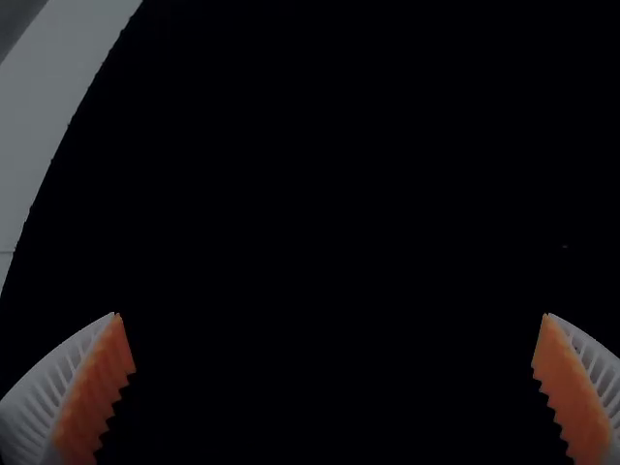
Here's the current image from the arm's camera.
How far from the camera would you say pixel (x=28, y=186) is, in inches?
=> 13.1 in.
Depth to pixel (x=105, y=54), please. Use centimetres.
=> 41.5 cm.
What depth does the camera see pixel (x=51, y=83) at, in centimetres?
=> 40.8 cm.
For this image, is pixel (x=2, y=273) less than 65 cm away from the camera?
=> Yes.
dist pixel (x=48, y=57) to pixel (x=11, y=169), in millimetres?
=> 162 mm.
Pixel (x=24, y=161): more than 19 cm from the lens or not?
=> Yes.
